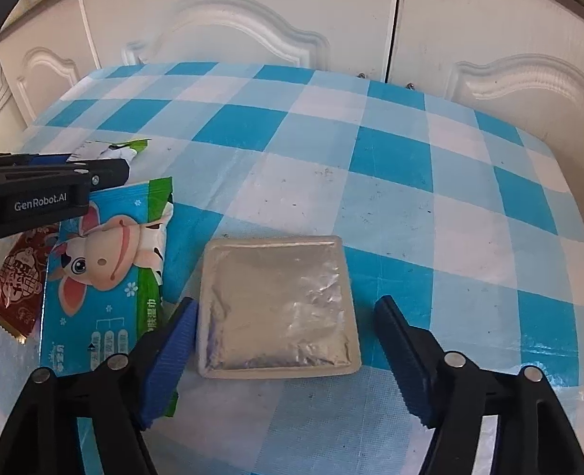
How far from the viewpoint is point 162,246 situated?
0.13 m

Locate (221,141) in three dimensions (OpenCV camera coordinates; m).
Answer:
(-0.050, -0.067, 0.195)

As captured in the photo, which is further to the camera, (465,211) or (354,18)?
(354,18)

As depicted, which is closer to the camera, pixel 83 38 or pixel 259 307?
pixel 259 307

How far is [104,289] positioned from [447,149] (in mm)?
240

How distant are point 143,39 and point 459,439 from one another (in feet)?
1.47

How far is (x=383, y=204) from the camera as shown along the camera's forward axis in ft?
0.53

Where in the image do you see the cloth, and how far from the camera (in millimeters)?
[384, 139], 200 millimeters

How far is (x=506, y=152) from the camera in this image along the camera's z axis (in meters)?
0.20

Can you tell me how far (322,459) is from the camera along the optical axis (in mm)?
88

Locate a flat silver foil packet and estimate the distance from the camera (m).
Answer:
[279,311], 0.116 m

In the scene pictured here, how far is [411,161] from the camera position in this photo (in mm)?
187

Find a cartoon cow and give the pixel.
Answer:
(107, 273)

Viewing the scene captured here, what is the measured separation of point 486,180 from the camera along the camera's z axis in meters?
0.18

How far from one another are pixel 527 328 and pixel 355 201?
12.5 centimetres

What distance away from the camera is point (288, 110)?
0.22m

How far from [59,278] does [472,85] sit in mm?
374

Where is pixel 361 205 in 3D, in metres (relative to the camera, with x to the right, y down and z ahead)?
(0.039, -0.018, 0.162)

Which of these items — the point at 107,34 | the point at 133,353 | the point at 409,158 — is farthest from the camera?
the point at 107,34

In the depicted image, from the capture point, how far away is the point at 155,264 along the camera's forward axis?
0.391ft
